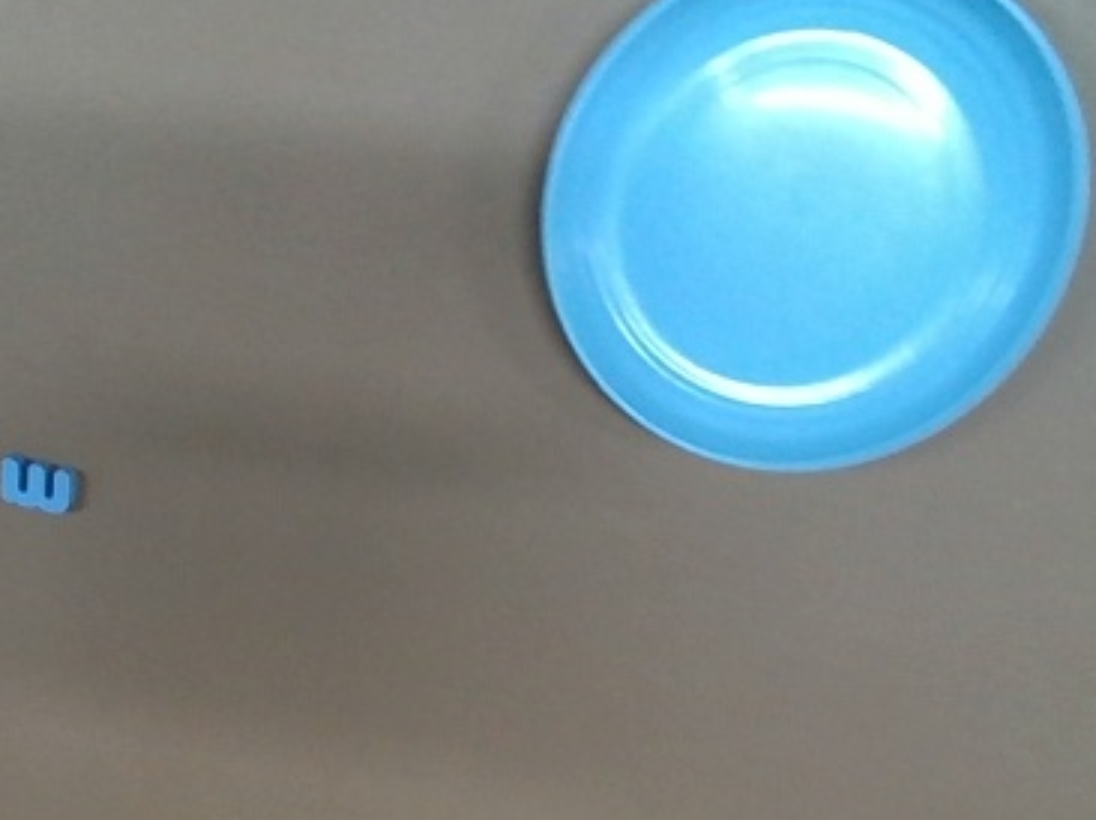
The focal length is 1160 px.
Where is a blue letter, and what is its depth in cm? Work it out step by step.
Pixel: (31, 483)
Edges: (1, 475), (80, 495)
Span in the image = sqrt((80 - 1)^2 + (495 - 475)^2) = 81 px
Actual span ≈ 4.1 cm
Depth = focal length * actual span / span in the image = 1160 * 4.1 / 81 = 58.7 cm
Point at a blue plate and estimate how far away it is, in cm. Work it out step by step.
Pixel: (822, 169)
Edges: (634, 20), (996, 382)
Span in the image = sqrt((996 - 634)^2 + (382 - 20)^2) = 512 px
Actual span ≈ 19.5 cm
Depth = focal length * actual span / span in the image = 1160 * 19.5 / 512 = 44.2 cm
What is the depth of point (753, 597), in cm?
52.7
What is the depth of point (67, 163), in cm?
50.9
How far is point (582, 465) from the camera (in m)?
0.518
